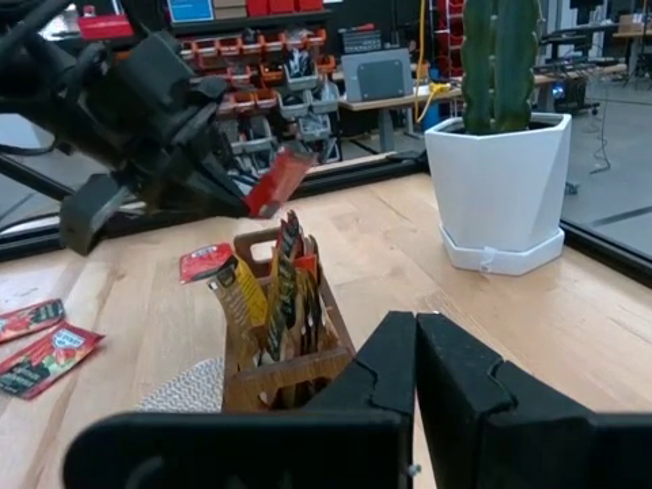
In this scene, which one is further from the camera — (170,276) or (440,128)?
(170,276)

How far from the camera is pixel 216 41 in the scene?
209.3cm

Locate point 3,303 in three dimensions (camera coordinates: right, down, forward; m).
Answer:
(-0.368, 0.068, 0.539)

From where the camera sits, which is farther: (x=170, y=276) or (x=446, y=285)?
(x=170, y=276)

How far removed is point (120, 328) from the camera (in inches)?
17.74

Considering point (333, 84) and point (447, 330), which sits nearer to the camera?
point (447, 330)

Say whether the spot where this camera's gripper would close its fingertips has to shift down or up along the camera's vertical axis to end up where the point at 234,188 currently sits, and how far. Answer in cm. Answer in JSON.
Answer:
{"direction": "up", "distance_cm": 6.5}

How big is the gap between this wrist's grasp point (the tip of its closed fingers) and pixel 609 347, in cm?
29.0

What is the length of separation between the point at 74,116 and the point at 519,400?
347 mm

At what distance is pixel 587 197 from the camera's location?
2.73 metres

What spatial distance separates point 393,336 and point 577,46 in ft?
15.94

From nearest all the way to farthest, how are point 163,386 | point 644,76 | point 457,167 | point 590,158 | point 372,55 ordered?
point 163,386 < point 457,167 < point 372,55 < point 590,158 < point 644,76

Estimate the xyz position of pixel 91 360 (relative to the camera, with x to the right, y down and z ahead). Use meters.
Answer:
(-0.205, 0.103, 0.407)

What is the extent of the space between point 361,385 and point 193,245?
59.1 centimetres

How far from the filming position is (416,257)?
49.5 centimetres

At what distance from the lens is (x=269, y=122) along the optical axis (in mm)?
2270

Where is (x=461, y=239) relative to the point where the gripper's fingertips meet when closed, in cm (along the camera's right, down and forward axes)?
(11.9, -2.4, 33.9)

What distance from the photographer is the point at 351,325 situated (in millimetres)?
395

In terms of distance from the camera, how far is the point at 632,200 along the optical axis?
2610 mm

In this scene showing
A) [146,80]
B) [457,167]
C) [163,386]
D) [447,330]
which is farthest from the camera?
[457,167]

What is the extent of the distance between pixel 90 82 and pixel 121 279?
0.964 ft

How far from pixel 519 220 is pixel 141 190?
32.7 cm

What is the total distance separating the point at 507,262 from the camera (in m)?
0.42

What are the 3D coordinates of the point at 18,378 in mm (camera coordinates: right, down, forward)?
(-259, 113, 397)

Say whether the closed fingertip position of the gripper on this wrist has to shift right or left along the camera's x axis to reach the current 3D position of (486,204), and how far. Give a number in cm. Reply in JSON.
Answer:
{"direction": "right", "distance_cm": 13.2}

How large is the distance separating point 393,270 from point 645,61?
529.5cm

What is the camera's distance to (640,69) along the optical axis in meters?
4.25
